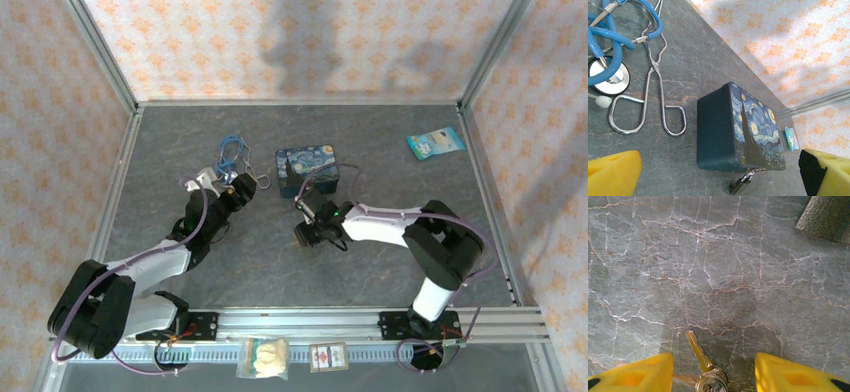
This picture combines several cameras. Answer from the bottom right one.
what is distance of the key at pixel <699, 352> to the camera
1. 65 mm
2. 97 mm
2

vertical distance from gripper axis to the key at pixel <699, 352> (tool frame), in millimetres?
up by 2 mm

